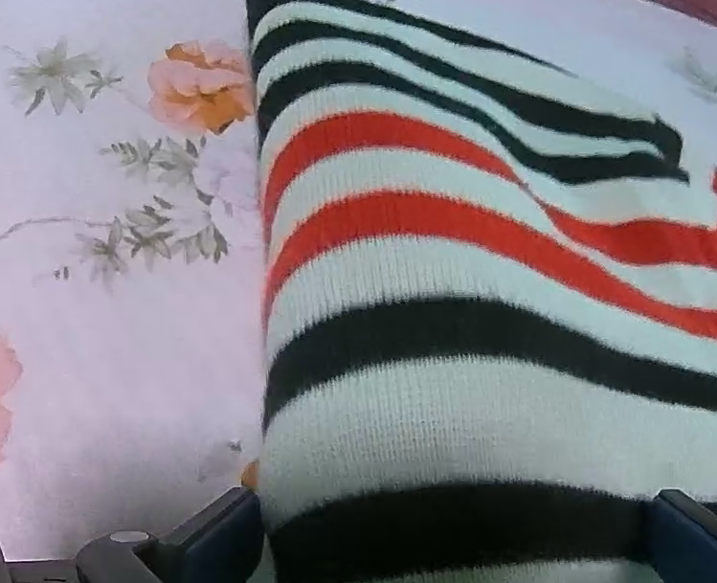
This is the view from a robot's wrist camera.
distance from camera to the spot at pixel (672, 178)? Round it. 27 centimetres
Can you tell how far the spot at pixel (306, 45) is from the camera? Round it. 24 centimetres
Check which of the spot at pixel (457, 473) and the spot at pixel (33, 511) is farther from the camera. the spot at pixel (33, 511)
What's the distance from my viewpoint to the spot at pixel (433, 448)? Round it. 13 centimetres
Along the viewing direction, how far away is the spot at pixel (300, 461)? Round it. 13 centimetres
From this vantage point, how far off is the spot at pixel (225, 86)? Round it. 29 centimetres
